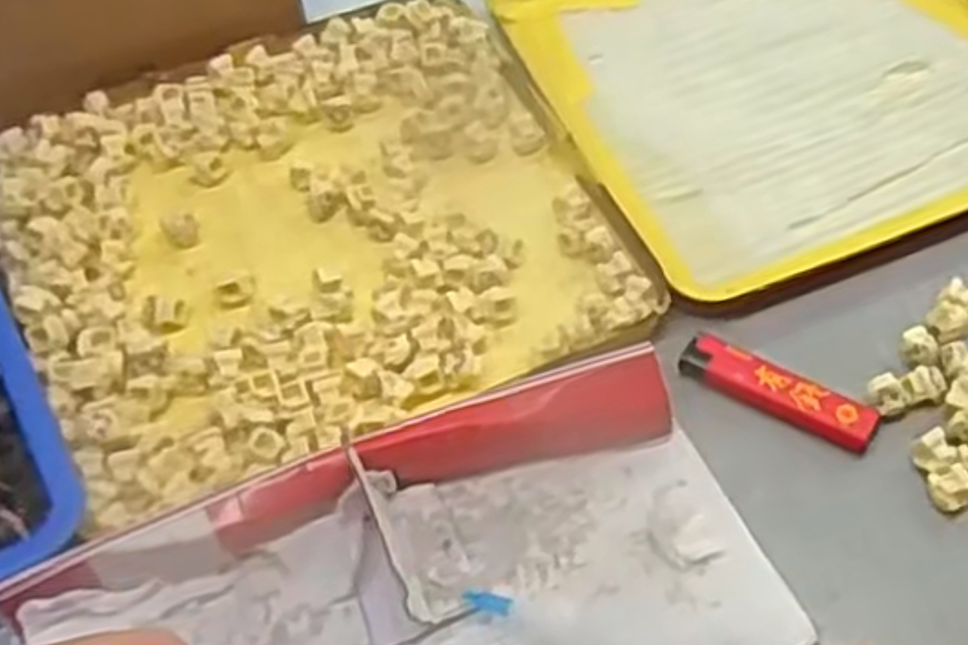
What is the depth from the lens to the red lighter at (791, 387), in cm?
45.1
